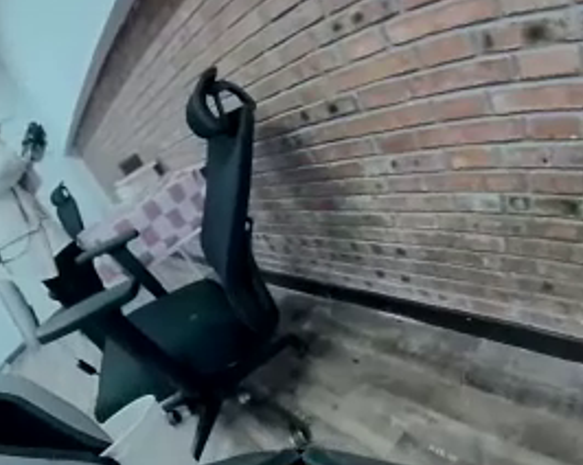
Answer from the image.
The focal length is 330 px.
How far are point column 456, row 288 and the brick wall at pixel column 542, row 60 from each other (inches)? Reply in plain English.
Answer:
Measured in 3D, the distance from point column 456, row 288 to the brick wall at pixel column 542, row 60 is 26.4 inches.
From the viewpoint of this shot, is point column 318, row 253 under 30 inches away?
Answer:
no
Identify the one closer to the camera: the brick wall at pixel column 542, row 60 or point column 255, row 424. Reply in plain English.
Answer:
Between the brick wall at pixel column 542, row 60 and point column 255, row 424, the lens is nearest to the brick wall at pixel column 542, row 60.
What's the distance to point column 176, row 73 from the camera position (inches)? Reply in plain English.
Answer:
In this image, the depth of point column 176, row 73 is roughly 49.8 inches.
Please compare point column 456, row 288 and point column 535, row 301 and say which is nearer to the camera. Reply in plain English.
Answer:
Comparing point column 456, row 288 and point column 535, row 301, the smaller distance from the camera belongs to point column 535, row 301.
Are the camera and point column 117, row 376 separated by more than 22 inches?
Answer:
yes
How far does the camera sit from point column 73, row 169 (inches)? Reply in plain English.
Answer:
In this image, the depth of point column 73, row 169 is roughly 132.5 inches.
Determine the distance from point column 318, row 253 to point column 176, row 73. In inches, please. Reply in plain English.
Answer:
The distance separating point column 318, row 253 and point column 176, row 73 is roughly 36.8 inches.
